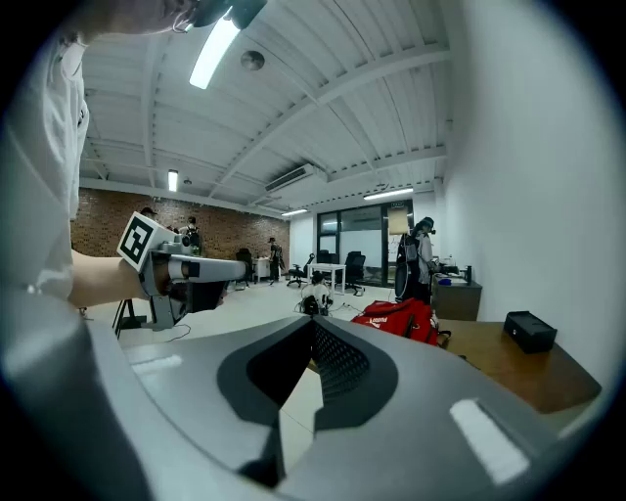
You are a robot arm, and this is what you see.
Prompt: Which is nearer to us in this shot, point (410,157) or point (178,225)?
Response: point (410,157)

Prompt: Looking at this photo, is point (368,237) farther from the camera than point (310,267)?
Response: yes

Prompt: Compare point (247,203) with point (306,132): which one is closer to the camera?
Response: point (306,132)

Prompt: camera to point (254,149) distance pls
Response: 2.02 m

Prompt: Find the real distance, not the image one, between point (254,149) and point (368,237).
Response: 3.90 m

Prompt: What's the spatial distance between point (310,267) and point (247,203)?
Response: 3.15 m

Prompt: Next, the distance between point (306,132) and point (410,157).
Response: 1.89 m

